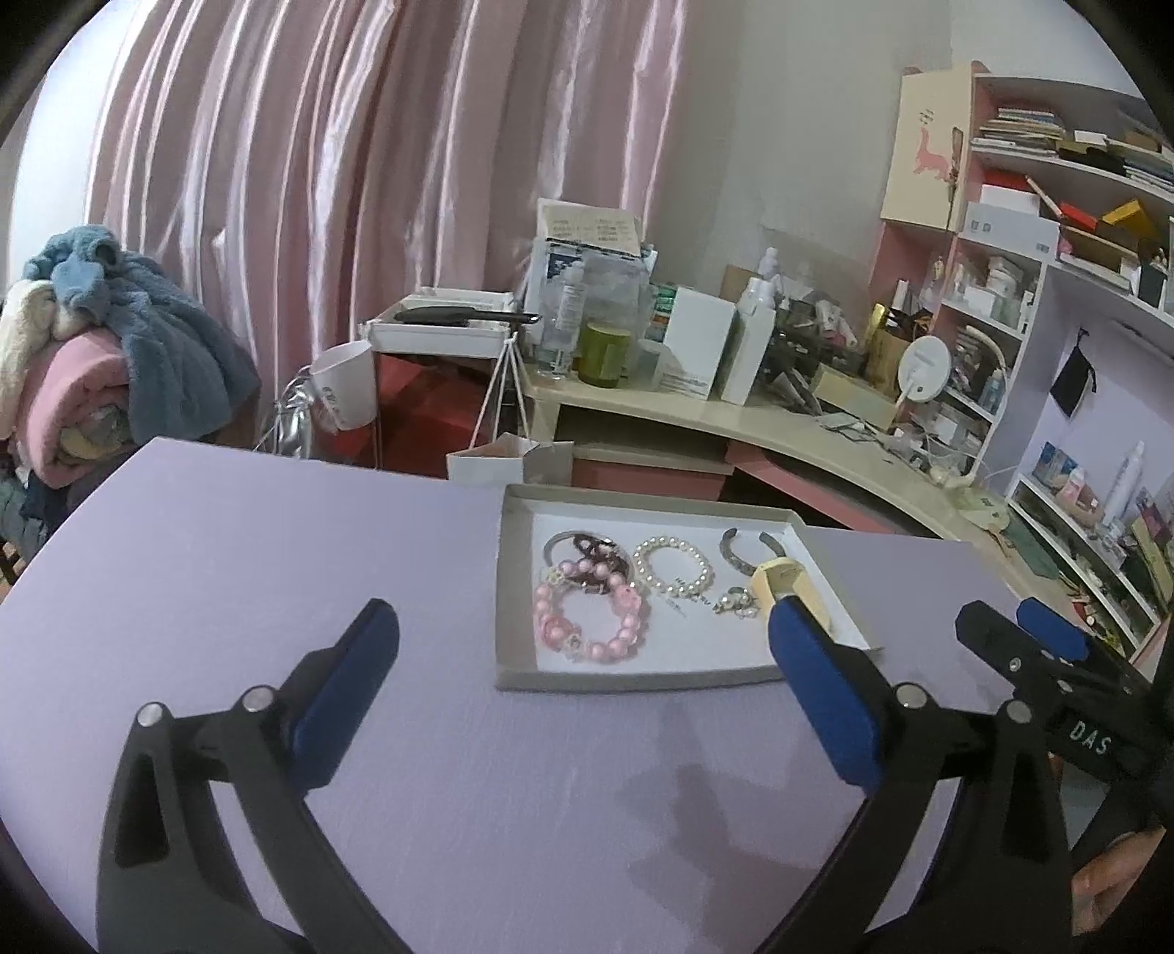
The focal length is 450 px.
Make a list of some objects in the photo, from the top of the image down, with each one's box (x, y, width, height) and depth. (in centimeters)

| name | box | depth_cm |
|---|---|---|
| clear plastic bottle | [536, 262, 50, 116] | 70.1 |
| white shallow box | [362, 319, 149, 41] | 59.9 |
| green glass jar | [577, 321, 55, 67] | 70.7 |
| white paper bag | [447, 333, 126, 153] | 63.0 |
| white paper cup | [310, 341, 68, 89] | 53.3 |
| white shallow box | [495, 486, 385, 205] | 30.1 |
| pearl bracelet | [633, 536, 80, 61] | 35.2 |
| pink bead bracelet | [533, 561, 111, 102] | 27.9 |

